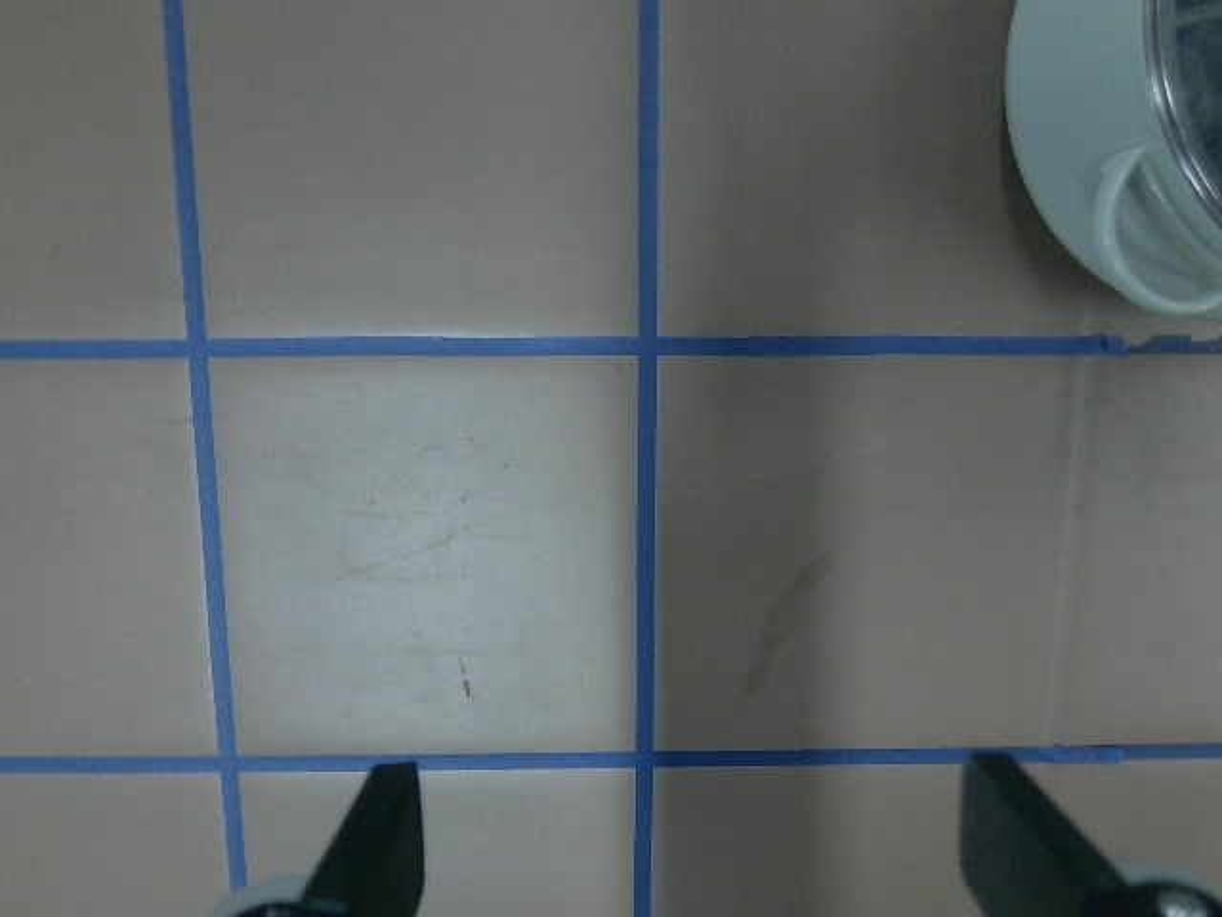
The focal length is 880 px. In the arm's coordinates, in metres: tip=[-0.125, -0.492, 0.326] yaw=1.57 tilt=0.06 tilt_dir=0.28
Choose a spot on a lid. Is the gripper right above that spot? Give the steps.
Lid: pixel (1186, 86)
Spot straight below the gripper: (629, 472)
Error right in the image ~ 0.217 m
Error up in the image ~ 0.171 m
Image right, in the arm's axes = (cos(yaw), sin(yaw)) = (cos(1.57), sin(1.57)) = (0.001, 1.000)
Image up, in the arm's axes = (-sin(yaw), cos(yaw)) = (-1.000, 0.001)
Move = error right * image right + error up * image up = 0.217 * (0.001, 1.000) + 0.171 * (-1.000, 0.001) = (-0.171, 0.217) m
Target = tip + move = (-0.125, -0.492) + (-0.171, 0.217) = (-0.296, -0.275) m
Distance to move = sqrt((-0.171)**2 + 0.217**2) = 0.276 m
Lined up (within 0.02 m)? 0.276 >= 0.02, so no
